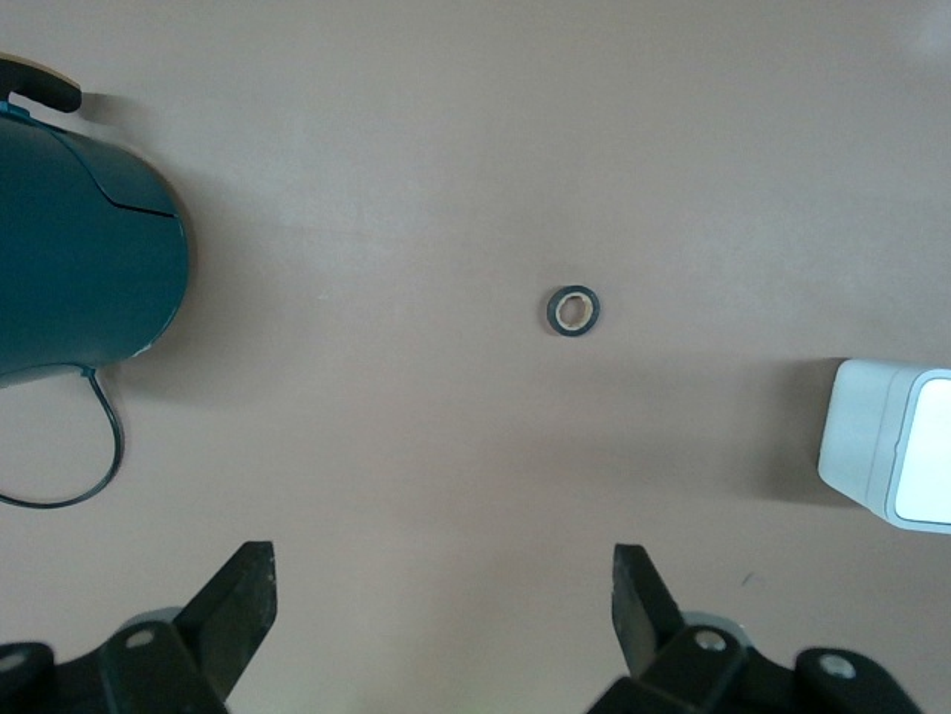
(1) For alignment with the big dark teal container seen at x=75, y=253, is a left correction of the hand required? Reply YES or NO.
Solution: YES
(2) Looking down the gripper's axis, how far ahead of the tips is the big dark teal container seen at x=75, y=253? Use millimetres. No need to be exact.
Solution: 275 millimetres.
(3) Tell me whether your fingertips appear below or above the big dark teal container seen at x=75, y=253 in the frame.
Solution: The fingertips appear below the big dark teal container seen at x=75, y=253 in the frame.
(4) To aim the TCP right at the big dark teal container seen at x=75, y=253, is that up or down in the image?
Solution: Up, as the camera sees it.
